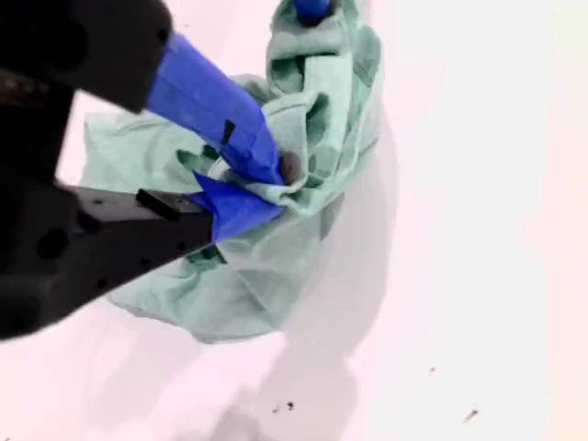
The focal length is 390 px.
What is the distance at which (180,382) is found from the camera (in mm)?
193

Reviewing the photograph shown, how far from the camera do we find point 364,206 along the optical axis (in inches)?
7.13

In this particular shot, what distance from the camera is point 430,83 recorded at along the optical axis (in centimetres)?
18.4

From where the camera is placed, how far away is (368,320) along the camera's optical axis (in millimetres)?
165

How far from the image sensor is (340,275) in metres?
0.176

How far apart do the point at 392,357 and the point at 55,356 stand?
196 millimetres

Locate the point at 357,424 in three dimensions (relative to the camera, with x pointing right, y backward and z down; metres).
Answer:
(0.017, -0.155, 0.090)

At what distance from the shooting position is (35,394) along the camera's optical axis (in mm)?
228

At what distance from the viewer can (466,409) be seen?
14.2 centimetres

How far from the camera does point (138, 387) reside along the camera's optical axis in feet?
0.663

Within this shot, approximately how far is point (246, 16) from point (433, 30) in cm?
11.7

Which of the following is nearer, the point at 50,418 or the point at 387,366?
the point at 387,366

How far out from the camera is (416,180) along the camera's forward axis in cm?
17.4

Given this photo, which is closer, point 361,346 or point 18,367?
point 361,346

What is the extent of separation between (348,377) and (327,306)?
0.031 meters

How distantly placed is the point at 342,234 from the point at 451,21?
4.76 inches

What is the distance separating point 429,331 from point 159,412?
136 millimetres

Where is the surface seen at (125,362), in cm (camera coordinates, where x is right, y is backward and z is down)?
(-9.8, -21.0, 8.6)

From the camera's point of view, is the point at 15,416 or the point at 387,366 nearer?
the point at 387,366

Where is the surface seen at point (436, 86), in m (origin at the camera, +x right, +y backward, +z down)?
(0.056, -0.182, -0.063)
